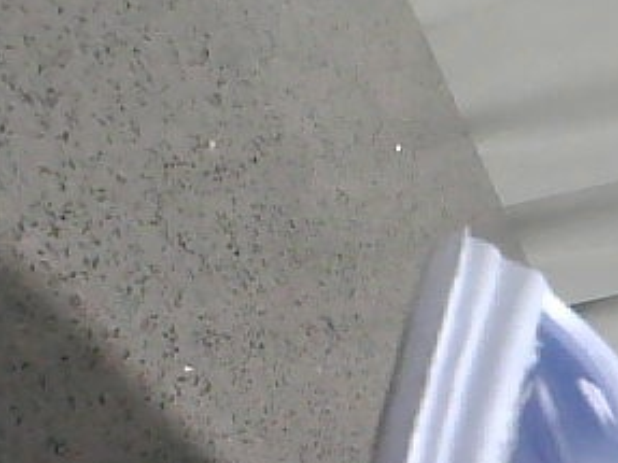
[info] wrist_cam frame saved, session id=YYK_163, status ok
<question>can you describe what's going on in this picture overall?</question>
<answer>it's a close, slightly blurry view of a grey speckled surface with a few bright white dots on it. a pale ridged rim with a shiny blue-violet part pokes in at the bottom right, and there's a light panel-like area at the top right. a dark shadow falls across the bottom left corner.</answer>
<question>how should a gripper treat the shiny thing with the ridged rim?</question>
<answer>grip it gently by the rim</answer>
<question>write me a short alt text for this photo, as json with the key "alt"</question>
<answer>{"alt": "a pale ridged rim with a shiny blue-violet part beside a grey speckled surface"}</answer>
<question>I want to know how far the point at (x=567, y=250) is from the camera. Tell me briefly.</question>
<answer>Roughly 76.8 centimeters.</answer>
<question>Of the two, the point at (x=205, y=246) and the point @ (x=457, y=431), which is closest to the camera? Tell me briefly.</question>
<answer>Going with the point @ (x=457, y=431).</answer>
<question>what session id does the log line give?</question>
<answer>YYK_163</answer>
